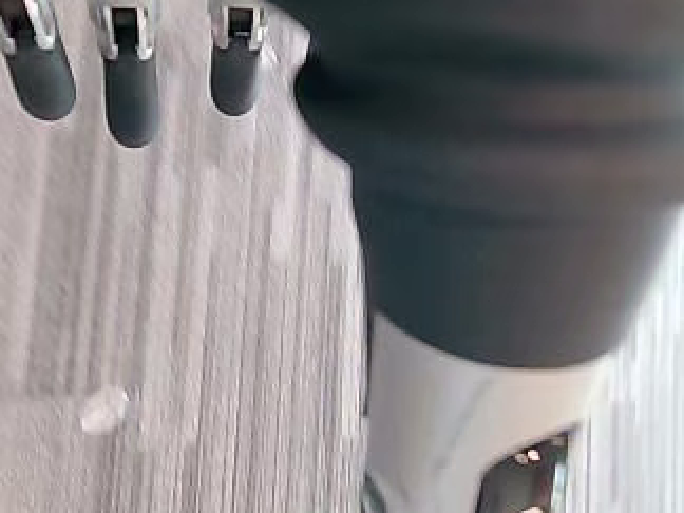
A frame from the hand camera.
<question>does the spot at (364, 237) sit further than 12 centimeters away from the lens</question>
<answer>No</answer>
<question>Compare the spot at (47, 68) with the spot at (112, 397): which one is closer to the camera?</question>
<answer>The spot at (47, 68)</answer>
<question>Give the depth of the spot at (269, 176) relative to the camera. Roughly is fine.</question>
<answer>About 79 centimeters</answer>
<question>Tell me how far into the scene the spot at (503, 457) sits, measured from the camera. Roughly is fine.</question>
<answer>About 8 centimeters</answer>
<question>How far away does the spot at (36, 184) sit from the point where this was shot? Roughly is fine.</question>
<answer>About 58 centimeters</answer>
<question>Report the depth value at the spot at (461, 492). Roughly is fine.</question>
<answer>About 9 centimeters</answer>
